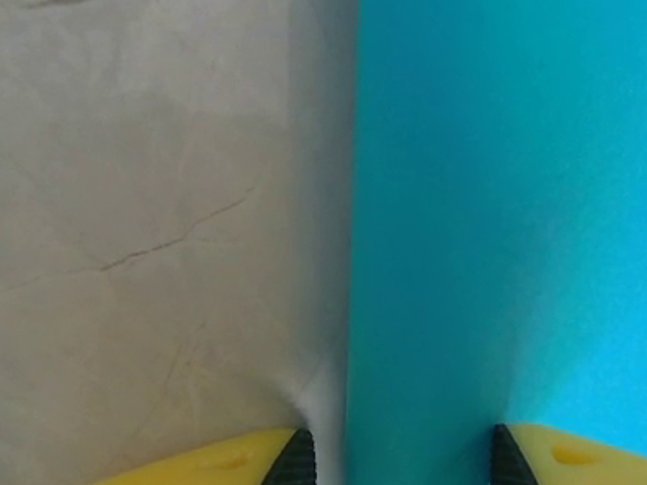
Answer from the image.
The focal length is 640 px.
(1) Need depth of the paper @ <580, 146> from the camera.
Solution: 3.6in
(2) depth of the spot at <384, 369>
Solution: 3.6in
(3) Can you measure the paper @ <580, 146> to the spot at <188, 330>?
Solution: 2.4in
(4) How far off is the spot at <17, 374> from whoever took this picture?
Solution: 2.9in
(5) If I'm looking through this camera, how far away is the spot at <572, 364>?
Solution: 4.3in
(6) For this image, determine the depth of the spot at <182, 40>.
Solution: 2.6in
